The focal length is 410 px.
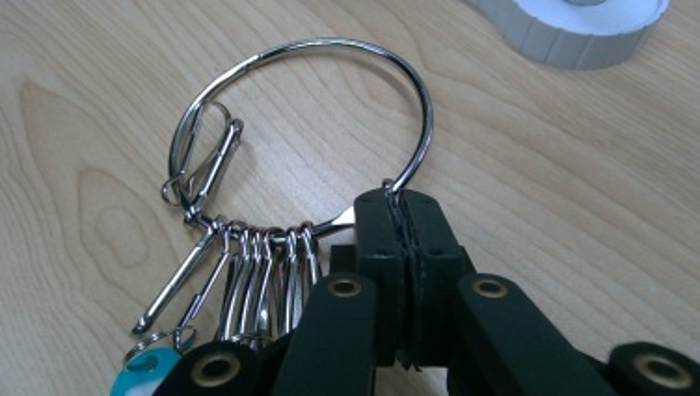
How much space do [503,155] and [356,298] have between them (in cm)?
8.6

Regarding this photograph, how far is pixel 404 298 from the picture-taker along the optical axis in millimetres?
81

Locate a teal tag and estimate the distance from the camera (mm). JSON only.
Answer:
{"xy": [138, 385], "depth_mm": 97}

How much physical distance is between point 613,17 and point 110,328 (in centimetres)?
18.9

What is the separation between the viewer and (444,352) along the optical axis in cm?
7.8

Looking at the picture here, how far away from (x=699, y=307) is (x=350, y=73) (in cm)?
12.8

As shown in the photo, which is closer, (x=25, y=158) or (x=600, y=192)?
(x=600, y=192)

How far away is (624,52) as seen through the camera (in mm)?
142

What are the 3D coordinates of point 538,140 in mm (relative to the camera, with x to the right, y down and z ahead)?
(63, -19, 133)

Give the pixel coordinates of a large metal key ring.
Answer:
(306,114)

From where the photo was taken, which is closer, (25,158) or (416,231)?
(416,231)

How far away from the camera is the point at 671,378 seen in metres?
0.052

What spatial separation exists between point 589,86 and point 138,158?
0.526ft

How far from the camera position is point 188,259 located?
0.118m

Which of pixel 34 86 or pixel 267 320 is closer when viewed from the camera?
pixel 267 320

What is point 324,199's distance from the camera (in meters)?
0.127

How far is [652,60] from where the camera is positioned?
14.6 cm

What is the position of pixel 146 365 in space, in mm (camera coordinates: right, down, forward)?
(-50, 41, 100)

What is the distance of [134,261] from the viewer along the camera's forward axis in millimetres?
122
